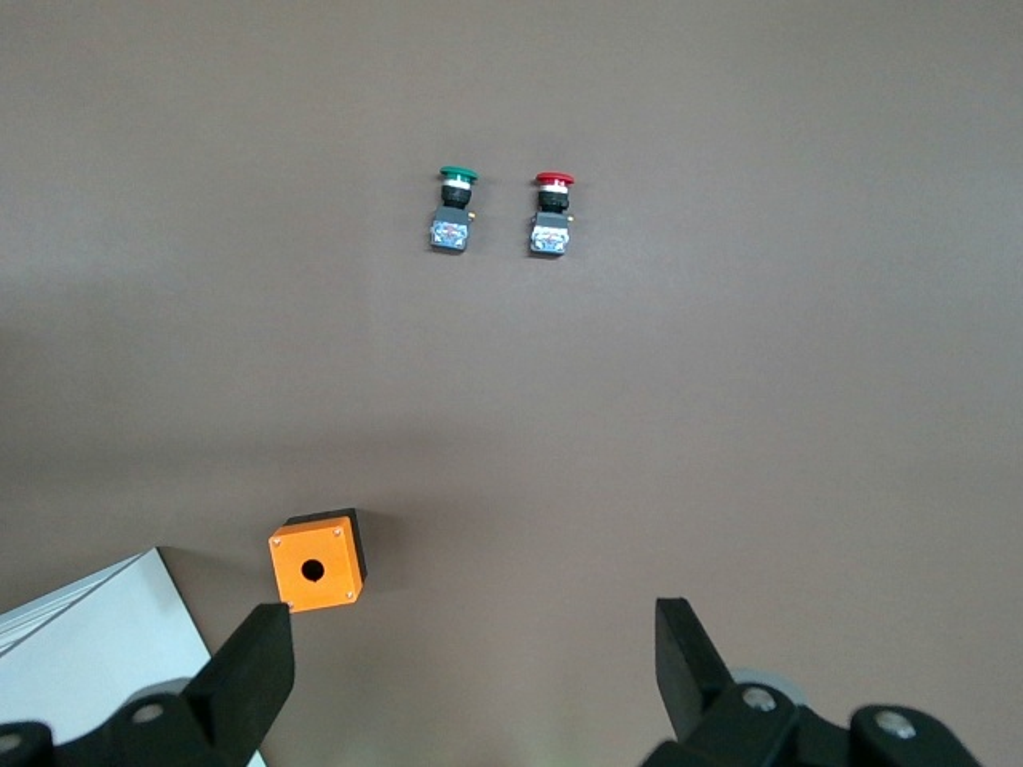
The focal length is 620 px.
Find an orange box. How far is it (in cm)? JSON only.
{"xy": [317, 558], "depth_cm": 59.4}
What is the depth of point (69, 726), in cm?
45.1
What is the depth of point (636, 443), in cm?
66.8
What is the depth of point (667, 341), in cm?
65.9
